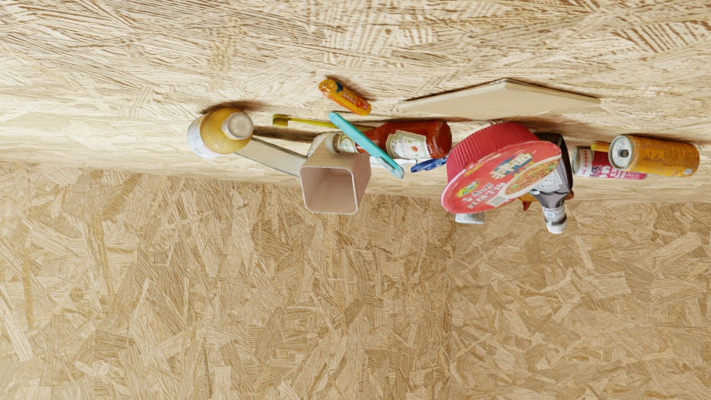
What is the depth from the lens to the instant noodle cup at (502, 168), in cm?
105.9
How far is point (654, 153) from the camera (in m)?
1.106
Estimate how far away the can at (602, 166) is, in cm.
129.9
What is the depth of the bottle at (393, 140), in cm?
108.4
